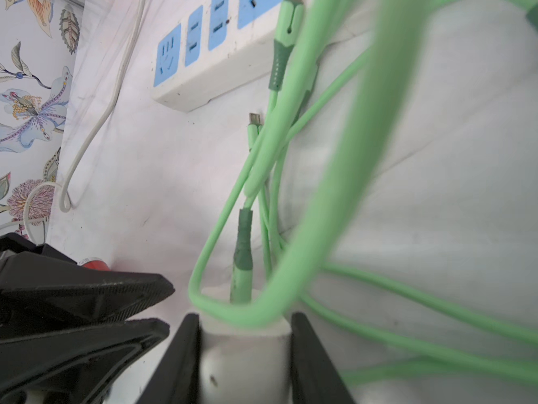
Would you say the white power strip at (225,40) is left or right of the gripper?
The answer is left.

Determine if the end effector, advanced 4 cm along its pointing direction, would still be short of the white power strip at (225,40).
yes

